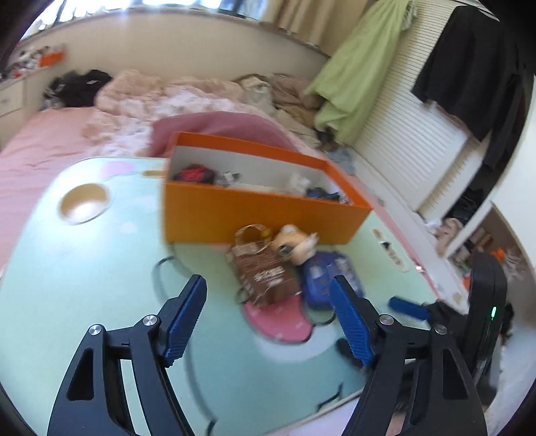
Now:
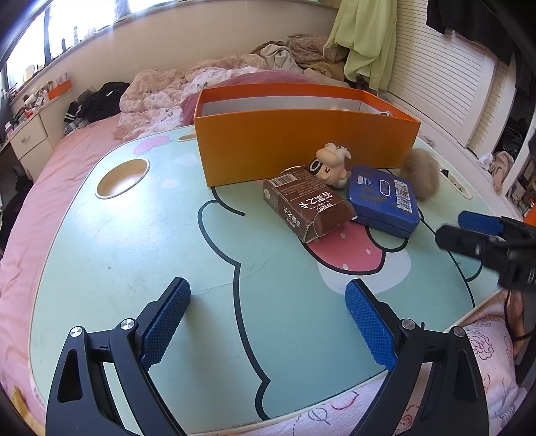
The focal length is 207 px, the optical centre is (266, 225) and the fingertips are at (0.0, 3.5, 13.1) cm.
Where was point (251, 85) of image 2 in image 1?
[225, 139]
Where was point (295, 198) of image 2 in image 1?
[252, 269]
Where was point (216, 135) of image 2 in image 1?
[182, 199]
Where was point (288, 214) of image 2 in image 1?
[244, 282]
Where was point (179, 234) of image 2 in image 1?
[134, 290]
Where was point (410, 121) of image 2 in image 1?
[364, 207]
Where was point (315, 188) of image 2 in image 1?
[270, 262]
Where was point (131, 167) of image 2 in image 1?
[94, 190]
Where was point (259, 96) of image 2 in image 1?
[229, 150]
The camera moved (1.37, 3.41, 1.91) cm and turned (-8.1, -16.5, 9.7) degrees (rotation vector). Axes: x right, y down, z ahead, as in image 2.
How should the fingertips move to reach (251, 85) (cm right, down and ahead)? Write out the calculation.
In image 1: (225, 139)
Lens distortion: too large to triangulate
Depth by eye ≈ 21.3 cm
Right of the camera ≈ -1.9 cm
Down from the camera ≈ -17.4 cm
From the fingertips = (right, down, depth) - fingertips = (-1.9, -17.4, 21.3) - (0.0, 3.5, 13.1) = (-1.9, -20.9, 8.2) cm
Is that point where the fingertips would close? no
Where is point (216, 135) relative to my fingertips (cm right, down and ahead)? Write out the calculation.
In image 1: (182, 199)
Lens distortion: too large to triangulate
Depth by eye ≈ 14.5 cm
Right of the camera ≈ -3.9 cm
Down from the camera ≈ -6.9 cm
From the fingertips = (right, down, depth) - fingertips = (-3.9, -6.9, 14.5) - (0.0, 3.5, 13.1) = (-3.9, -10.4, 1.4) cm
Is that point where the fingertips would close? no
